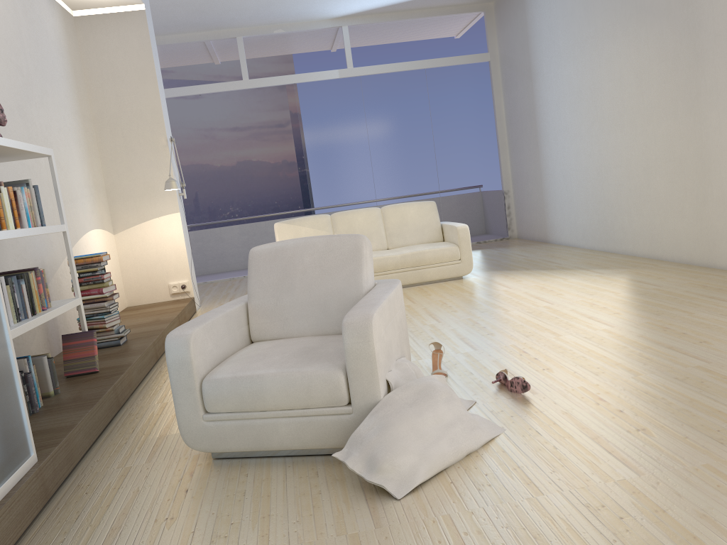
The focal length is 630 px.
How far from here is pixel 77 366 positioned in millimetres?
3883

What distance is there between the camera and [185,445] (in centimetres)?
292

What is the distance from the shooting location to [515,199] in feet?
31.9

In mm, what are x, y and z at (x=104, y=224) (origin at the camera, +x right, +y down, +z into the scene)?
(-2616, -483, 6348)

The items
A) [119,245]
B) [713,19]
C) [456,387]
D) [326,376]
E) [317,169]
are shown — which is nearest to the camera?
[326,376]

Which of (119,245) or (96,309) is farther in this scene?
(119,245)

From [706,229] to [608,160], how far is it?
1672 millimetres

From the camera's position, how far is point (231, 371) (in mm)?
2656

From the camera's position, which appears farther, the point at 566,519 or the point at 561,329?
the point at 561,329

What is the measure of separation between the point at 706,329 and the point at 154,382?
11.2 feet

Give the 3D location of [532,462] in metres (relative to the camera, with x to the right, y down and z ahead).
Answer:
(0.62, 0.69, 2.29)

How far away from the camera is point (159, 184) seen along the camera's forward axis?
6667mm

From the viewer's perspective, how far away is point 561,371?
325 cm

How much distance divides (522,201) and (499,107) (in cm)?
150

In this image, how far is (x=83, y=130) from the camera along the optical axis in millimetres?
6125

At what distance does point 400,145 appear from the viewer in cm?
955

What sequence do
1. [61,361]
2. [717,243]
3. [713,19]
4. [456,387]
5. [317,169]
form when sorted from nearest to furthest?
[456,387], [61,361], [713,19], [717,243], [317,169]

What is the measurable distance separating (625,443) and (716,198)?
373 cm

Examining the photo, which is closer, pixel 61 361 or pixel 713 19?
pixel 61 361

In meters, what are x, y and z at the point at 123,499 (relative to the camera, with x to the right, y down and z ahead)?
(-0.93, 0.88, 2.43)

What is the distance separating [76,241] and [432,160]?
5687 millimetres

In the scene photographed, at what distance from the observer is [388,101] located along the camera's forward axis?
9460mm

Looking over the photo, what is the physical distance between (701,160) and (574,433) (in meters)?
3.88
